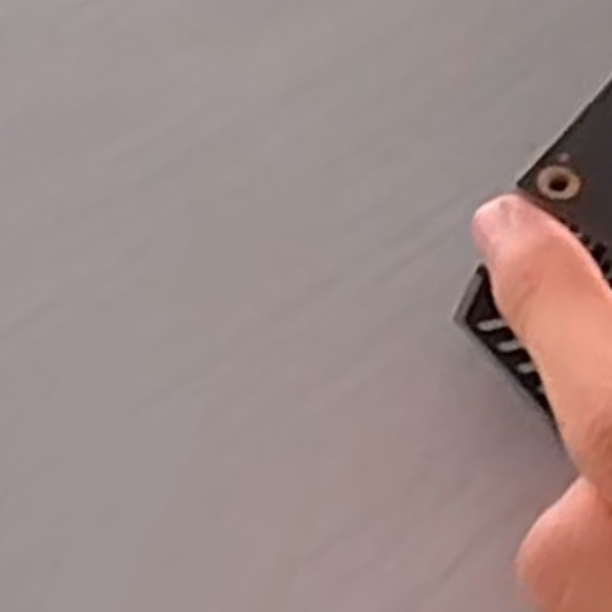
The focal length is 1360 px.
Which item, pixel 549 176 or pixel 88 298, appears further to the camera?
pixel 88 298

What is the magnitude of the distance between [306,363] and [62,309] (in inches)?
1.76

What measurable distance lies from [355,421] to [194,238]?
49 mm

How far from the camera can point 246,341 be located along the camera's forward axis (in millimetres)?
243

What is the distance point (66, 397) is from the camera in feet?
0.77

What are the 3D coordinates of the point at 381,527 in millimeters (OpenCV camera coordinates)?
(12, 35, 223)

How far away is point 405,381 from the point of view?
239 mm

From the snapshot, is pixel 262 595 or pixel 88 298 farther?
pixel 88 298

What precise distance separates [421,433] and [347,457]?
1.3cm

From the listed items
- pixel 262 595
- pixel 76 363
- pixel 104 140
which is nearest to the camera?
pixel 262 595

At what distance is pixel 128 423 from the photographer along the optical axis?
23.3 centimetres

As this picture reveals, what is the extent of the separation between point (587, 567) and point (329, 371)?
7.0 centimetres

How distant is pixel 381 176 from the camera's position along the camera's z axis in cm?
26.7

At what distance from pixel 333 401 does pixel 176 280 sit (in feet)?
0.12

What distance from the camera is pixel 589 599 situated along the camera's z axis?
0.593 feet

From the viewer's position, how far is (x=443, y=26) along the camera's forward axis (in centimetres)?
29.2

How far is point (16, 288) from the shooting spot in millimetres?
248

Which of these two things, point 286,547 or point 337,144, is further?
point 337,144

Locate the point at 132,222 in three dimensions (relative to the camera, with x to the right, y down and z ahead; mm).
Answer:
(-33, -16, 258)

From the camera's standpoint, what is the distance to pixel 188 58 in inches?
11.23

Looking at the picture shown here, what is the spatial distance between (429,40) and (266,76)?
3.7cm

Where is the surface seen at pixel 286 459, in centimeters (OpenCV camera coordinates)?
(-0.3, 2.5, 23.0)

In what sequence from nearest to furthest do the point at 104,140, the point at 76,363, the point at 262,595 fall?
the point at 262,595
the point at 76,363
the point at 104,140
